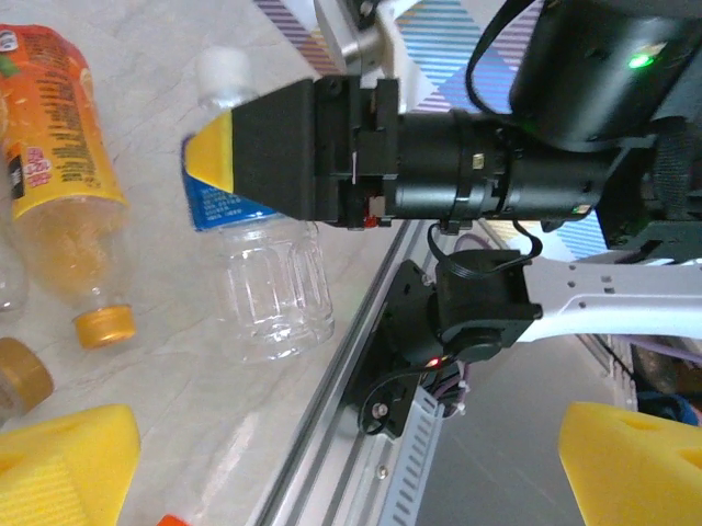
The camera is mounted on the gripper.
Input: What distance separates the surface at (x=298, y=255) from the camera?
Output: 0.226 m.
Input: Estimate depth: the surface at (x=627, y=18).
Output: 0.139 m.
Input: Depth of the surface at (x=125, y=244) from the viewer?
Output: 0.312 m.
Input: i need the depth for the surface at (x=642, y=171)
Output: 0.197 m.
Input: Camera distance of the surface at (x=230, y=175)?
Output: 0.180 m.
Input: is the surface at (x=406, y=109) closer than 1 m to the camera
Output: Yep.
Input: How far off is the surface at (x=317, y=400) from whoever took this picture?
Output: 0.365 m.
